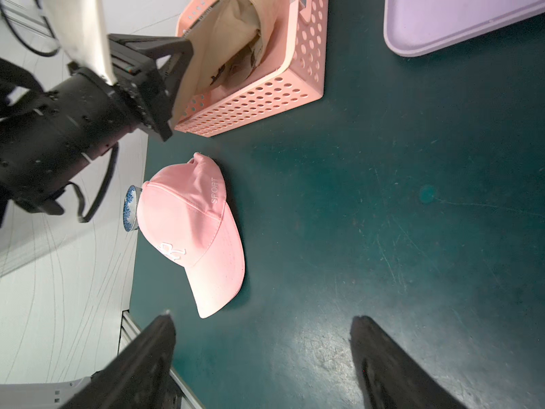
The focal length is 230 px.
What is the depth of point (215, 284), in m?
0.37
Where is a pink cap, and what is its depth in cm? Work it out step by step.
Position in the image: (185, 219)
Edge pixels: (160, 170), (240, 286)
Span in the image = sqrt((240 - 160)^2 + (286 - 170)^2) = 141 px
Physical span ≈ 21.3 cm
Depth = focal length * physical span / span in the image = 230 * 21.3 / 141 = 34.7 cm
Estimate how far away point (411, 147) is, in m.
0.22
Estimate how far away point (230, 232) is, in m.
0.37
